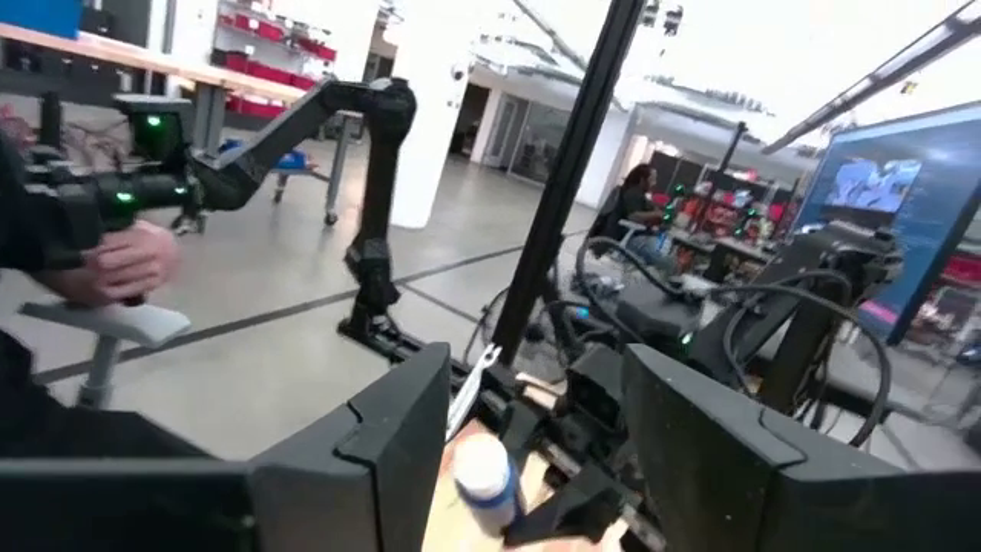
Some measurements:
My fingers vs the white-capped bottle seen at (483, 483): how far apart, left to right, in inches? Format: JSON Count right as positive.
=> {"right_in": -0.6}
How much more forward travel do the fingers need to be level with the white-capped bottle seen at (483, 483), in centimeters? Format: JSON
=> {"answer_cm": 9.5}
